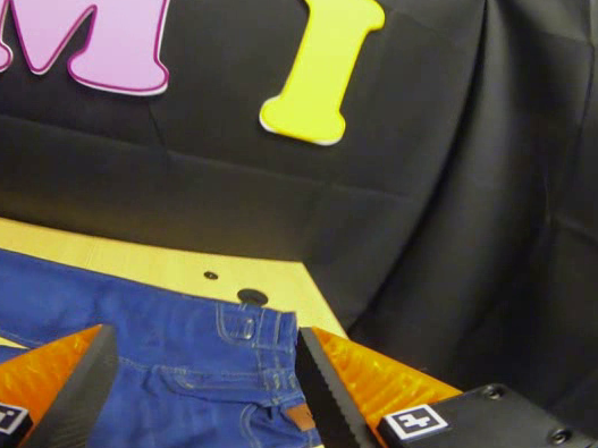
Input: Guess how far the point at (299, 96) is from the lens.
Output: About 55.2 centimetres.
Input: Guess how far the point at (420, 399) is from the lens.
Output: About 9.7 centimetres.
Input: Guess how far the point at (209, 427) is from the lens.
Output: About 33.4 centimetres.
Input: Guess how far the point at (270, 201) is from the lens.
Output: About 65.2 centimetres.
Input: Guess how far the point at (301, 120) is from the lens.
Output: About 57.8 centimetres.
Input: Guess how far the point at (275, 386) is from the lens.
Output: About 42.5 centimetres.
